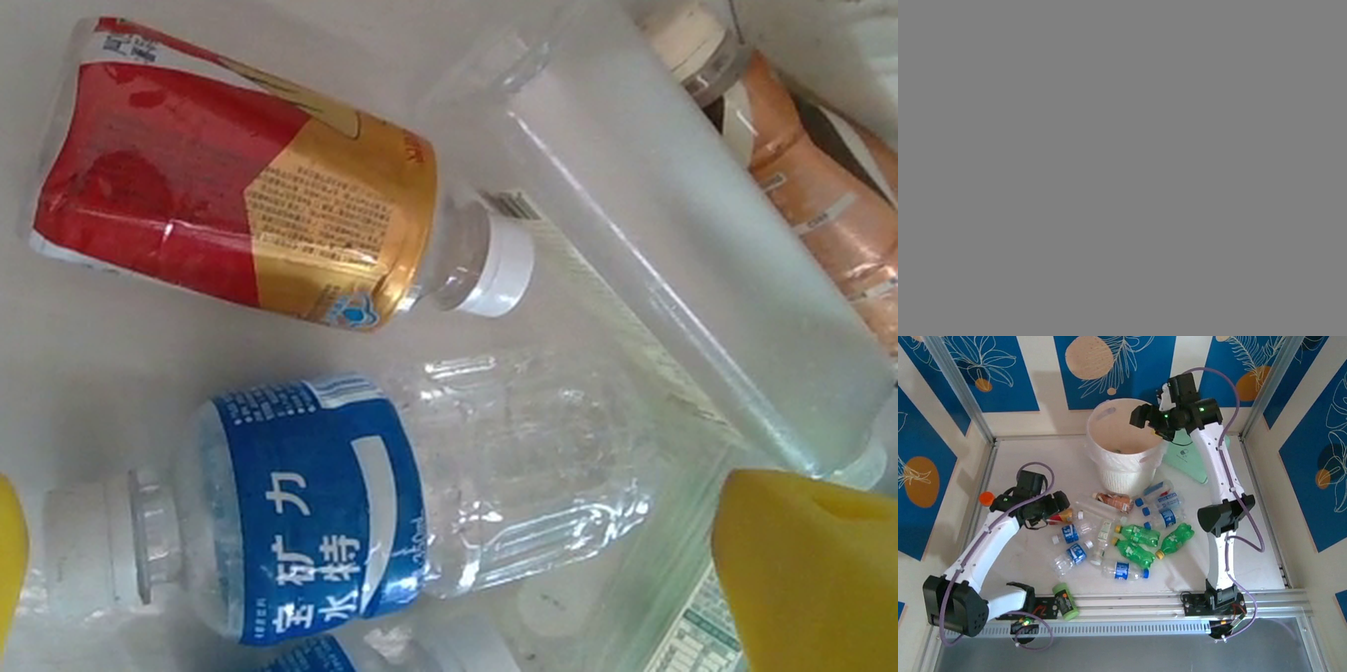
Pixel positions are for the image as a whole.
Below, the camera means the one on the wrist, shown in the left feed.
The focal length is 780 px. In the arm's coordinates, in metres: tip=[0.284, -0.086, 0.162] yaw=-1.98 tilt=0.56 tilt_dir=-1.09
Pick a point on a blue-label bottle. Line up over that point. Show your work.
Blue-label bottle: at (316, 510)
Spot straight below the gripper: (182, 334)
Offset right in the picture ≈ 0.021 m
Offset up in the picture ≈ -0.033 m
Picture right, in the arm's axes = (cos(yaw), sin(yaw)) = (cos(-1.98), sin(-1.98)) = (-0.398, -0.917)
Picture up, in the arm's axes = (-sin(yaw), cos(yaw)) = (0.917, -0.398)
Move = offset right * picture right + offset up * picture up = 0.021 * (-0.398, -0.917) + (-0.033) * (0.917, -0.398) = (-0.039, -0.006) m
New position = tip + move = (0.284, -0.086) + (-0.039, -0.006) = (0.245, -0.092) m
Length of the move = sqrt((-0.039)^2 + (-0.006)^2) = 0.039 m
Lined up to begin with (within 0.02 m)? 0.039 >= 0.02, so no
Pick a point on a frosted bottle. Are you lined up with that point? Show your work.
Frosted bottle: at (691, 246)
Spot straight below the gripper: (182, 334)
Offset right in the picture ≈ 0.134 m
Offset up in the picture ≈ 0.024 m
Picture right, in the arm's axes = (cos(yaw), sin(yaw)) = (cos(-1.98), sin(-1.98)) = (-0.398, -0.917)
Picture up, in the arm's axes = (-sin(yaw), cos(yaw)) = (0.917, -0.398)
Move = offset right * picture right + offset up * picture up = 0.134 * (-0.398, -0.917) + 0.024 * (0.917, -0.398) = (-0.031, -0.132) m
New position = tip + move = (0.284, -0.086) + (-0.031, -0.132) = (0.253, -0.218) m
Length of the move = sqrt((-0.031)^2 + (-0.132)^2) = 0.136 m
Lined up (within 0.02 m)? 0.136 >= 0.02, so no
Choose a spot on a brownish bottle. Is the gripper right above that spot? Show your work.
Brownish bottle: at (850, 226)
Spot straight below the gripper: (182, 334)
Offset right in the picture ≈ 0.204 m
Offset up in the picture ≈ 0.028 m
Picture right, in the arm's axes = (cos(yaw), sin(yaw)) = (cos(-1.98), sin(-1.98)) = (-0.398, -0.917)
Picture up, in the arm's axes = (-sin(yaw), cos(yaw)) = (0.917, -0.398)
Move = offset right * picture right + offset up * picture up = 0.204 * (-0.398, -0.917) + 0.028 * (0.917, -0.398) = (-0.056, -0.198) m
New position = tip + move = (0.284, -0.086) + (-0.056, -0.198) = (0.228, -0.284) m
Length of the move = sqrt((-0.056)^2 + (-0.198)^2) = 0.206 m
Lined up (within 0.02 m)? 0.206 >= 0.02, so no
